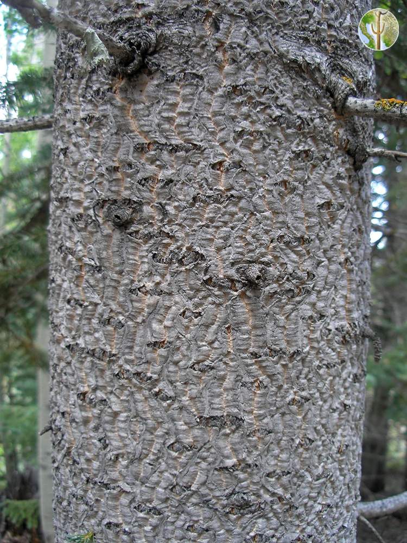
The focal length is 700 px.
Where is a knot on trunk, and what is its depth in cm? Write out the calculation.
Location: (140, 50)
Opposite edges: (126, 75), (153, 29)
Apparent size = √((153 - 126)² + (75 - 29)²) = 53 px
True size ≈ 5.0 cm
Depth = focal length × true size / apparent size = 700 × 5.0 / 53 = 66.0 cm
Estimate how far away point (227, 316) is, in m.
0.66
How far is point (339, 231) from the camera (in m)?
0.70
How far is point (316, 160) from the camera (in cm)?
68.7
